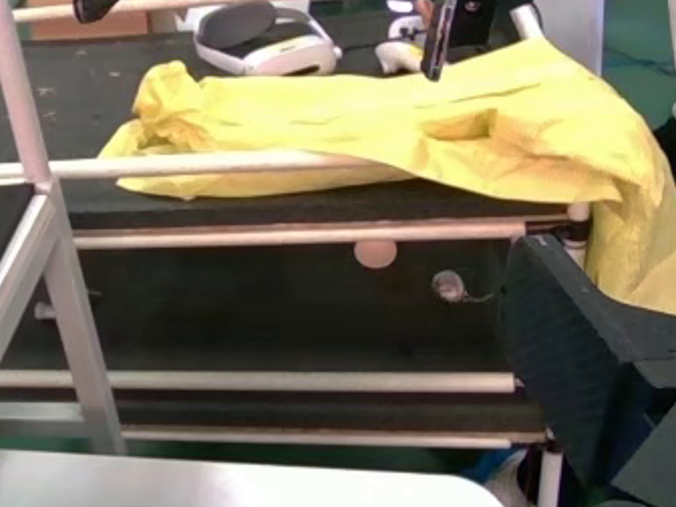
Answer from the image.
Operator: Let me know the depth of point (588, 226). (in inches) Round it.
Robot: Around 47 in.
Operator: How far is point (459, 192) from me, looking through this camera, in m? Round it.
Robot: Roughly 1.22 m from the viewpoint.
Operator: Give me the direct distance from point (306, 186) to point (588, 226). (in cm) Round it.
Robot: approx 36 cm
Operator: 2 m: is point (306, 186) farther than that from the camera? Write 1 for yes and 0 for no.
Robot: 0
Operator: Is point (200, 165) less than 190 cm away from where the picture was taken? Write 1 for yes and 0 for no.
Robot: 1
